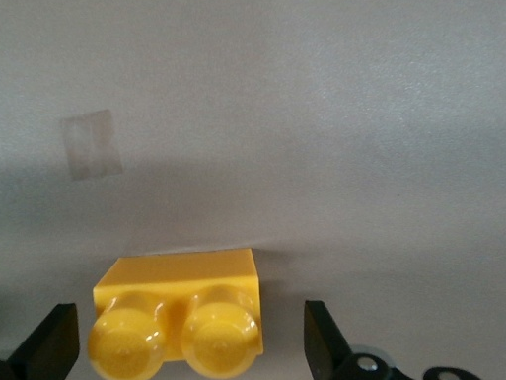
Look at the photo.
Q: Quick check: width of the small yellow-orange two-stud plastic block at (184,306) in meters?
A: The small yellow-orange two-stud plastic block at (184,306) measures 0.058 metres across.
